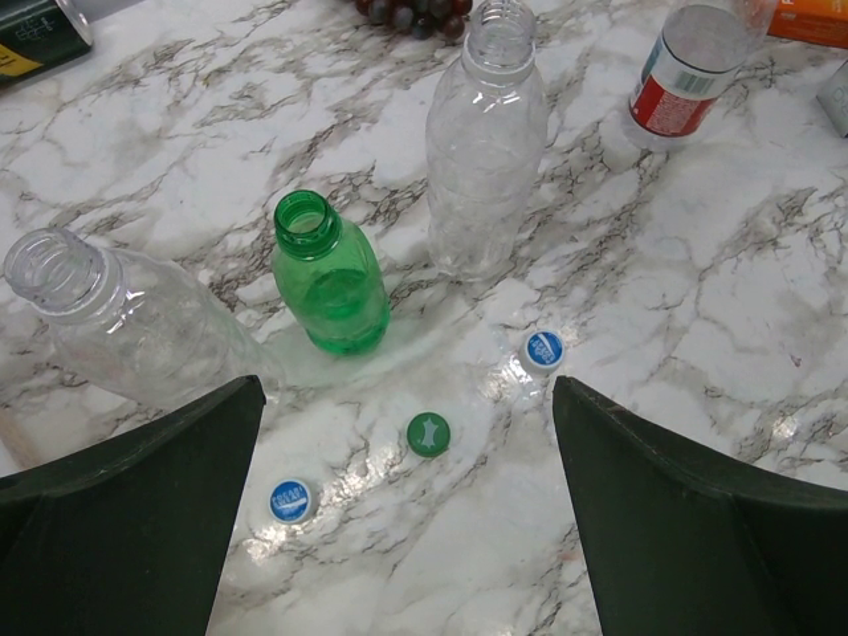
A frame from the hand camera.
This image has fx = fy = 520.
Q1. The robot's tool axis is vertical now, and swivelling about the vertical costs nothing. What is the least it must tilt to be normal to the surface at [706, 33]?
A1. 14 deg

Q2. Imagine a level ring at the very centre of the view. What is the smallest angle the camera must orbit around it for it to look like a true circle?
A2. 20 deg

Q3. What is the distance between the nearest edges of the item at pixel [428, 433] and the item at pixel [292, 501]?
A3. 71 millimetres

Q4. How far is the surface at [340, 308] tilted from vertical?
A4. 10 deg

